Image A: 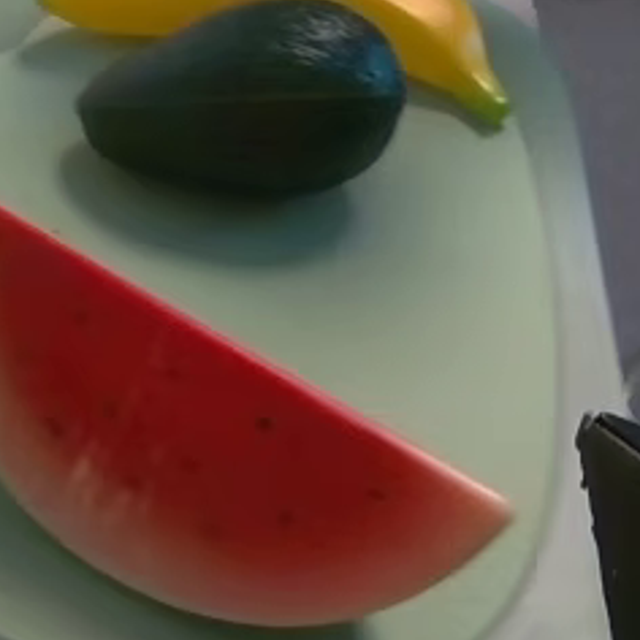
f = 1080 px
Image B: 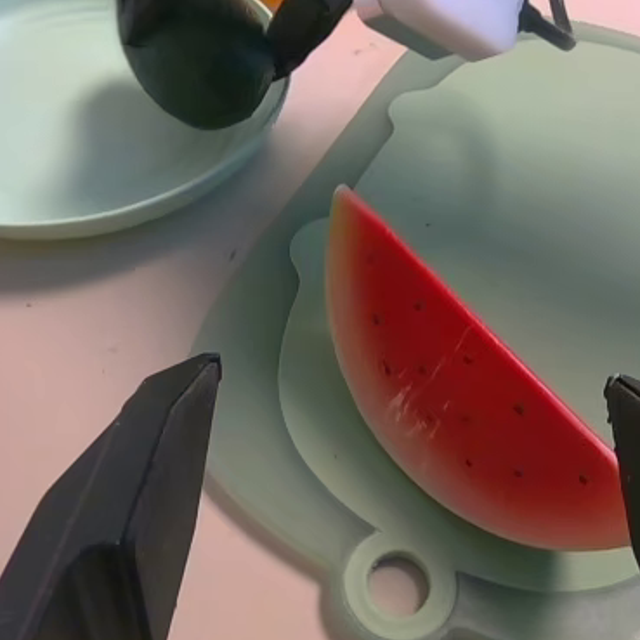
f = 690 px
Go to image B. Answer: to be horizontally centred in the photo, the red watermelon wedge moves left.
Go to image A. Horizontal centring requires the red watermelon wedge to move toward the right.
